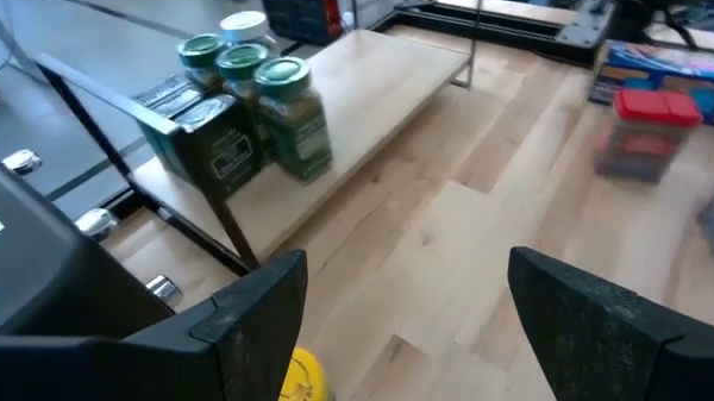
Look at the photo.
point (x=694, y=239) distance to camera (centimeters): 34.0
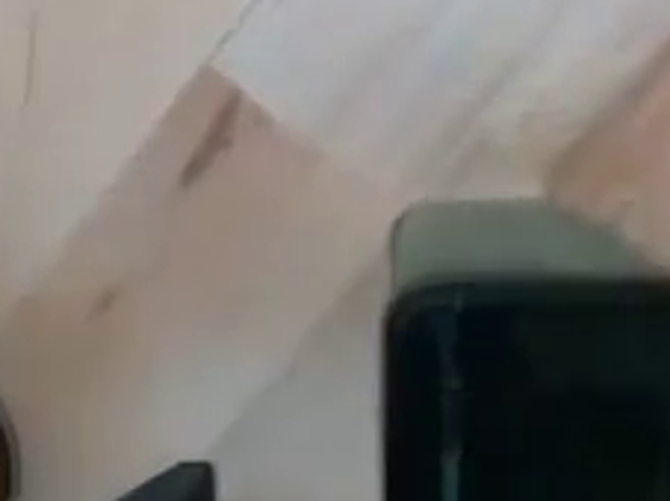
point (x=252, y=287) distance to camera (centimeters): 17.3
